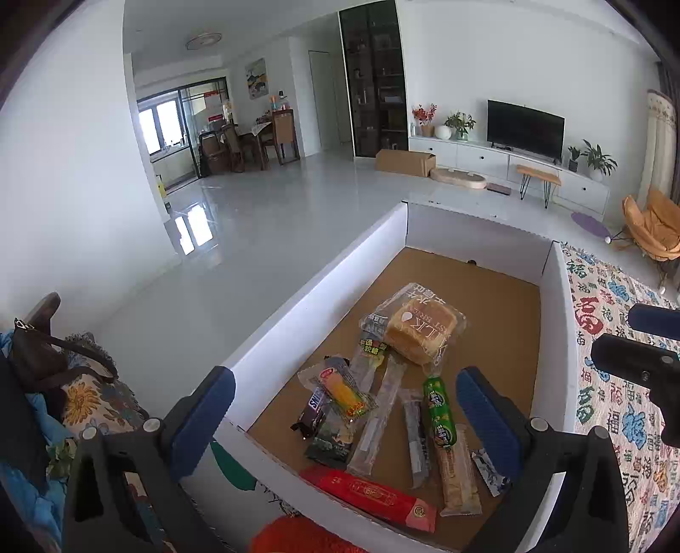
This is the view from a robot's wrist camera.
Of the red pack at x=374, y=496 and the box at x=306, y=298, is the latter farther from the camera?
yep

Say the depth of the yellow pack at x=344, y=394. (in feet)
Roughly 0.9 feet from the viewpoint.

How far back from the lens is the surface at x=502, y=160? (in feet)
The depth is 6.8 feet.

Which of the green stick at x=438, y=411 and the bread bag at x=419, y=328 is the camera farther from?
Farther: the bread bag

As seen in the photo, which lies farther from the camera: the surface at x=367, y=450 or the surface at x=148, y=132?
It's the surface at x=148, y=132.

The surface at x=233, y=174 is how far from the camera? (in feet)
Estimated at 12.0 feet.

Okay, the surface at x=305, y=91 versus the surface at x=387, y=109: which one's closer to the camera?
The surface at x=387, y=109 is closer.

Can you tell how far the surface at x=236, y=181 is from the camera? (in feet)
Around 10.8 feet.

